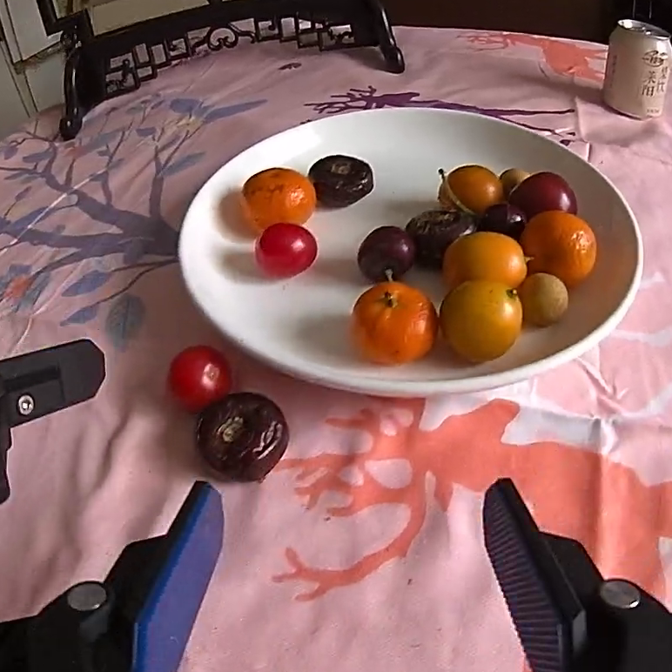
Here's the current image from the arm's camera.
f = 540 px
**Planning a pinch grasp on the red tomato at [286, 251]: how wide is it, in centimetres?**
Approximately 3 centimetres

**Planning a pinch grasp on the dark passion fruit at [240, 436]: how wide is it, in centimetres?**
Approximately 4 centimetres

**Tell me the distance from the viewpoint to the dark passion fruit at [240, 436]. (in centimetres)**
Approximately 21 centimetres

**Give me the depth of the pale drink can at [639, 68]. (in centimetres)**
Approximately 39 centimetres

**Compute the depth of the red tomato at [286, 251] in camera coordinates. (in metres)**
Approximately 0.27 metres

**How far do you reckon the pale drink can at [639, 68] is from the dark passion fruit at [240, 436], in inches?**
Approximately 18 inches

